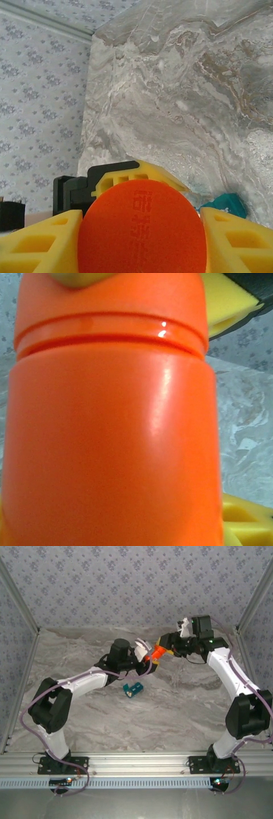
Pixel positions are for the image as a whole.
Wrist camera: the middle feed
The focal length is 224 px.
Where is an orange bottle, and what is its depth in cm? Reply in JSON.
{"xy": [109, 433], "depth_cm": 4.6}
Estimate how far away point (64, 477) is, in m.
0.047
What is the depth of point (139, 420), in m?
0.047
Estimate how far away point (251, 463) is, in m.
0.324
